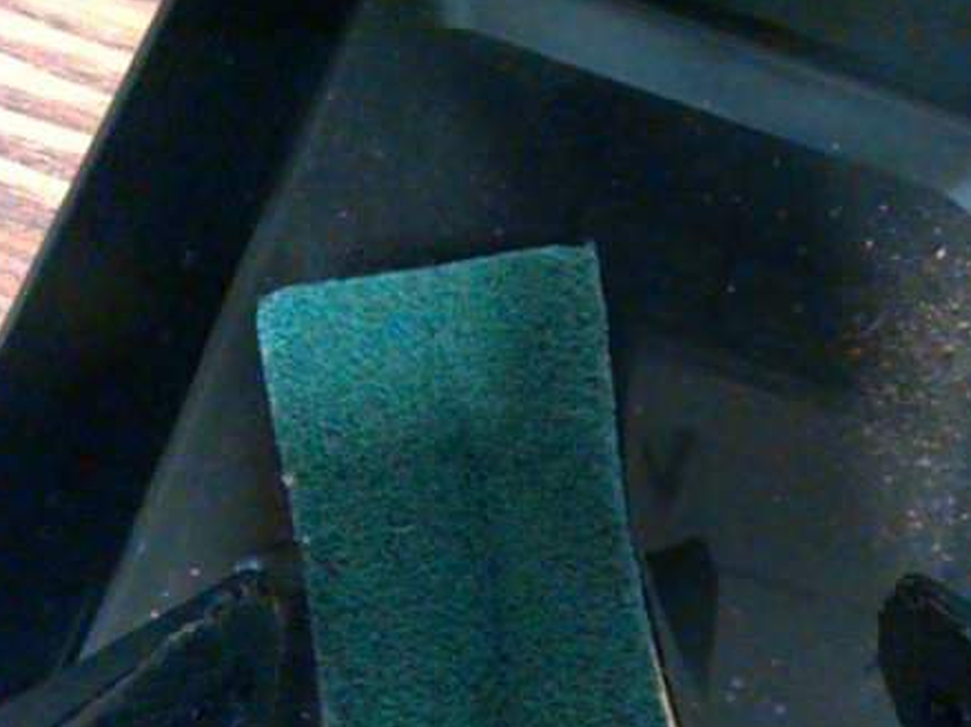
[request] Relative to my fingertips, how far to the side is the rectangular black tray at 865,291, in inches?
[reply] 2.4 inches to the right
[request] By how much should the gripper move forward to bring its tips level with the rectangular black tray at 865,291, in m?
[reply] 0.077 meters
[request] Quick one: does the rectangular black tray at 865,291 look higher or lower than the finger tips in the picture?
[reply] higher
